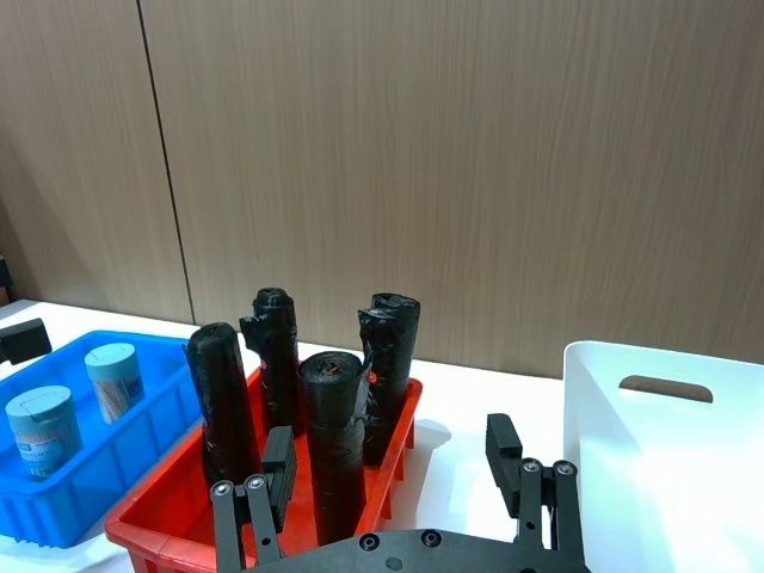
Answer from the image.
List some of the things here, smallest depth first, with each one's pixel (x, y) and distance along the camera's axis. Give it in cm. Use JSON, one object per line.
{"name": "black plastic bag roll", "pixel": [333, 383], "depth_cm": 30.8}
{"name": "blue plastic basket", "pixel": [56, 511], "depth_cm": 36.1}
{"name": "red plastic basket", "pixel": [165, 525], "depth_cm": 36.4}
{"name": "black plastic bag roll", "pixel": [229, 443], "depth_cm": 38.7}
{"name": "blue lidded canister", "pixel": [42, 420], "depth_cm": 39.8}
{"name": "black plastic bag roll", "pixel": [389, 328], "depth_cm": 42.2}
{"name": "white plastic bin", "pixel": [667, 485], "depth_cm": 43.5}
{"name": "black plastic bag roll", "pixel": [271, 331], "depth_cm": 45.2}
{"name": "blue lidded canister", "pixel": [112, 369], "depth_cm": 49.4}

